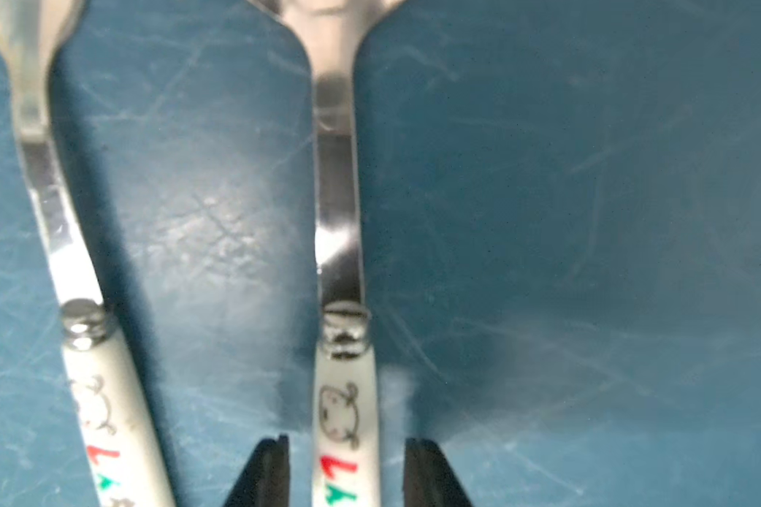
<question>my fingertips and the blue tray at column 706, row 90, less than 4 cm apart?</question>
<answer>no</answer>
